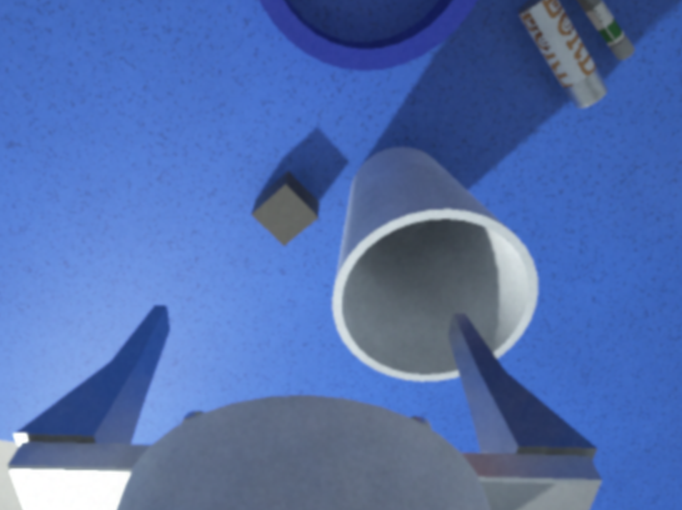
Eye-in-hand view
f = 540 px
From the viewpoint of this photo, the battery at (562, 49) is nine inches away.
Measured from the camera, the block at (285, 209) is ten inches away.
The estimated depth of the spot at pixel (492, 112) from the camera is ten inches.
The estimated depth of the cup at (426, 269) from the camera is ten inches.
In this image, the depth of the spot at pixel (97, 84) is roughly nine inches.
Measured from the camera, the closer of the spot at pixel (374, 202) and the spot at pixel (87, 150) is the spot at pixel (374, 202).
From the look of it, the spot at pixel (651, 239) is eleven inches from the camera.
